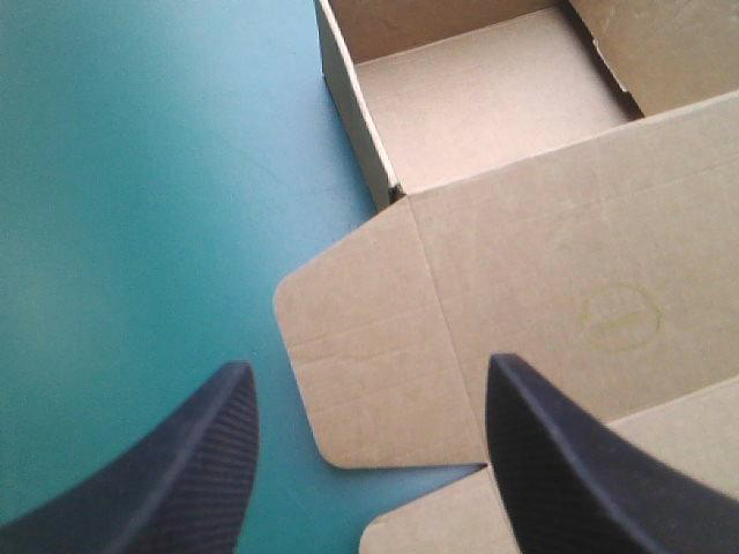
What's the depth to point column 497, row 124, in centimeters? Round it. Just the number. 47
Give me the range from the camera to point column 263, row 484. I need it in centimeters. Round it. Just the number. 37
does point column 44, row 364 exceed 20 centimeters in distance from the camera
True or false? True.
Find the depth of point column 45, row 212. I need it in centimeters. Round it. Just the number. 46
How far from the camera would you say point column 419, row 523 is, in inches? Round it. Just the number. 14
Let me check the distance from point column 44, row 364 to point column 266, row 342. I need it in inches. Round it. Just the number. 6
